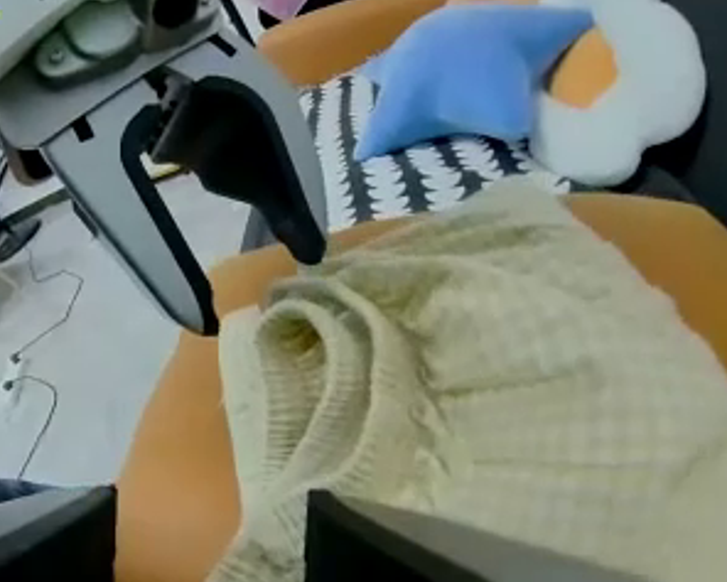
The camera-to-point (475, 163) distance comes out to 505 mm.
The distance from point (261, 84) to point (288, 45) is 790 mm.
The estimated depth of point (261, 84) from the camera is 150 mm.
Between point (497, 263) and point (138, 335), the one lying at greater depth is point (138, 335).
